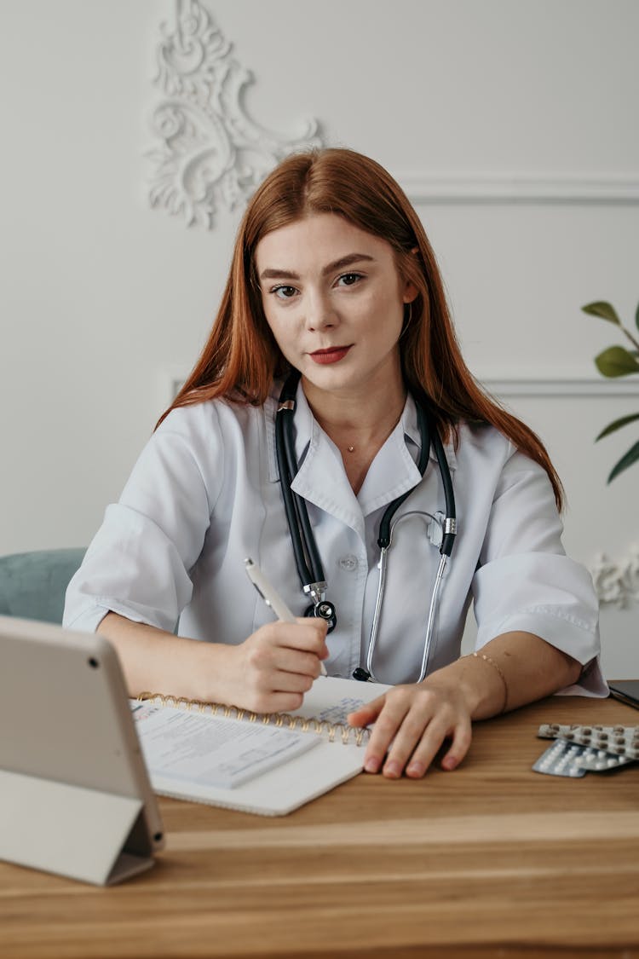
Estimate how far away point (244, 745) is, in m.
1.149
